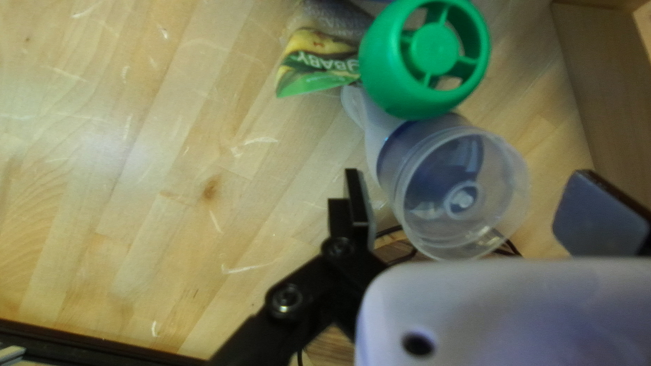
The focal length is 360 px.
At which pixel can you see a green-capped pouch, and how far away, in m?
(324,57), 0.142 m

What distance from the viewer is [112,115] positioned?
23.5 centimetres

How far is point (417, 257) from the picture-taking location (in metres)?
0.308

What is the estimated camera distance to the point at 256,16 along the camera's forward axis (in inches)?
8.62

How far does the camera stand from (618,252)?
0.388 feet

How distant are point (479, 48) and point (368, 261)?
0.063m

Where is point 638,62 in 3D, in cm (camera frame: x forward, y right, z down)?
(20.6, 18.4, -6.7)

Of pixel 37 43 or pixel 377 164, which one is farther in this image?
pixel 37 43

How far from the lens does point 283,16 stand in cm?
22.1

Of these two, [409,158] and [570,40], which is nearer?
[409,158]

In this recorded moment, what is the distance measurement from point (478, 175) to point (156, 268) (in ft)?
0.890

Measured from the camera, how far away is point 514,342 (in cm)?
6.3

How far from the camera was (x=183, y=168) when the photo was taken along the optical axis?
262 mm

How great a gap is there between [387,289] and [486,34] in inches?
2.65

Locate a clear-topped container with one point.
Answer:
[461, 192]

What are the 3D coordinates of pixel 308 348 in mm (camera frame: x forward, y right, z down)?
(354, -11, 169)

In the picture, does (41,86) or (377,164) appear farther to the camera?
(41,86)

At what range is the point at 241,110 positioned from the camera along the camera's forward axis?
0.247 metres

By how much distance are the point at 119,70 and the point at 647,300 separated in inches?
10.17
